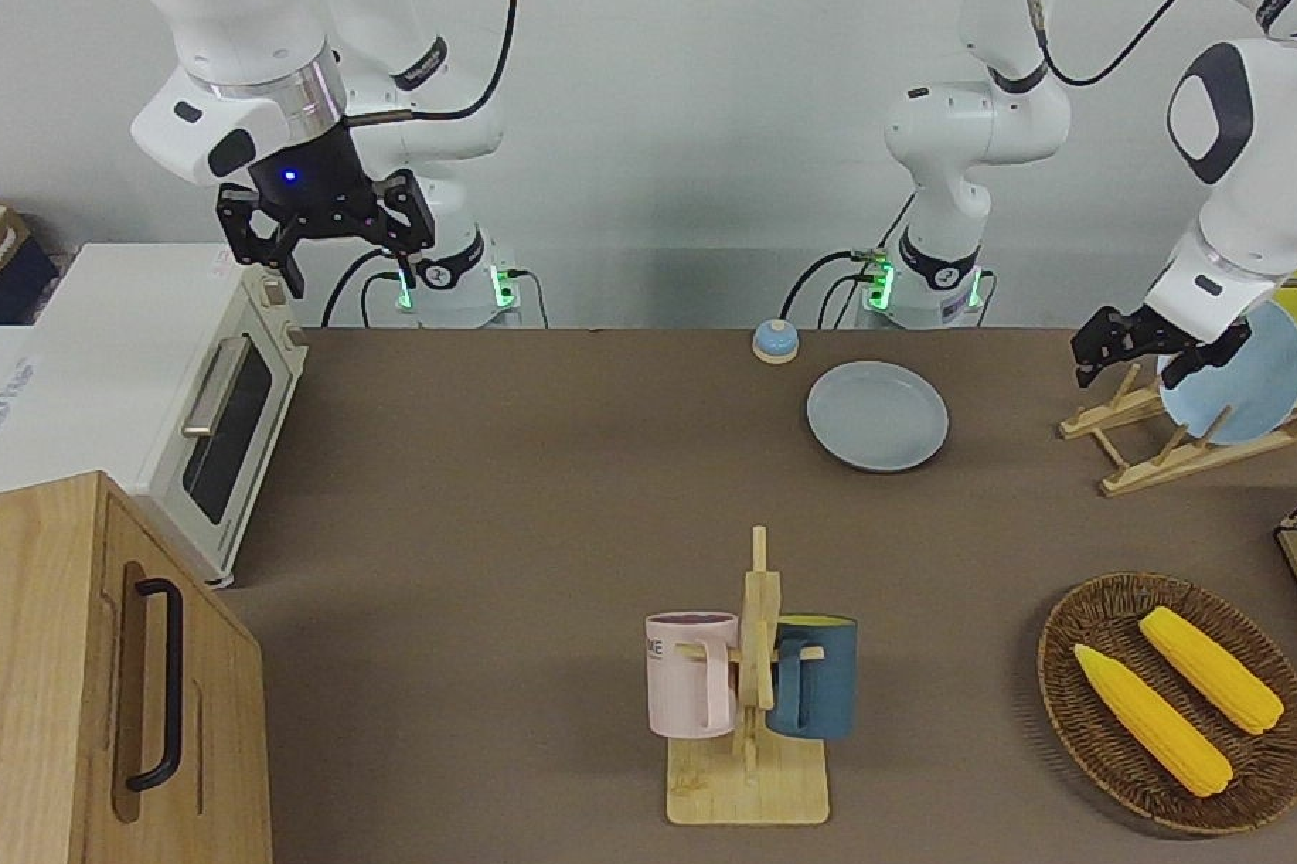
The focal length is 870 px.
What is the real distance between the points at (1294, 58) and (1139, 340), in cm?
25.3
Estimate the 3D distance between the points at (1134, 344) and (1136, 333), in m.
0.021
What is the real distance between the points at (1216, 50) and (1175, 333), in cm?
22.5
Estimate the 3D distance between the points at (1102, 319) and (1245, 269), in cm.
13.6
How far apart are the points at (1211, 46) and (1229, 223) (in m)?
0.138
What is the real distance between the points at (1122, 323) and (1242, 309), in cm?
11.9
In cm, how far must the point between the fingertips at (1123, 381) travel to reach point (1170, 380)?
4.5
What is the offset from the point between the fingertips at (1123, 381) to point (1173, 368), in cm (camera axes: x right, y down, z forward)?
4.3, -1.1, -1.4
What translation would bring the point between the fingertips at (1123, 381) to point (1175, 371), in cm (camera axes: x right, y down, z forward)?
4.4, -0.8, -1.7
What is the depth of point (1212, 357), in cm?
84.7
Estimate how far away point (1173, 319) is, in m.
0.701
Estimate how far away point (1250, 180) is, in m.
0.641
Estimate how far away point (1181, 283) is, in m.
0.695
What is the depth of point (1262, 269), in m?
0.675
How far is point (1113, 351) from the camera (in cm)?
83.0
